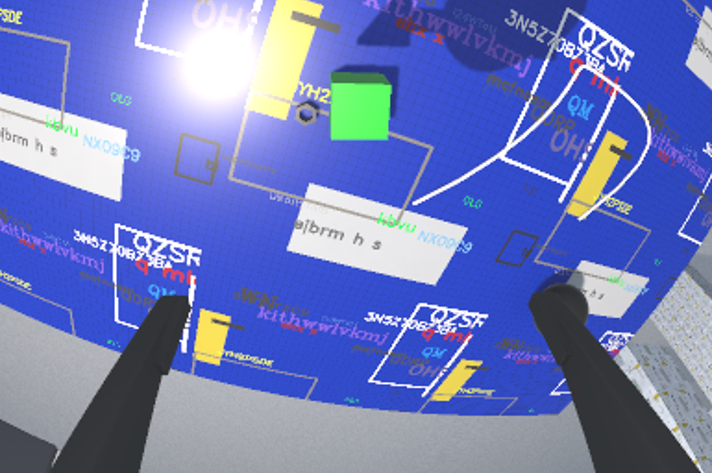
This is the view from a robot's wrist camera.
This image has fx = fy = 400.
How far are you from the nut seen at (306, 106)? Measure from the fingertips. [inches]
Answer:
About 8.9 in.
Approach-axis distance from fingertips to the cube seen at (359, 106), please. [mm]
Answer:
About 193 mm.
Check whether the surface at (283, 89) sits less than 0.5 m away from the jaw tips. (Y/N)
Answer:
Y.
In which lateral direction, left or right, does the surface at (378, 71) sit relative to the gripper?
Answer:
Right.
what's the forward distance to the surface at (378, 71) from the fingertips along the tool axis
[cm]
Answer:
About 23.4 cm.
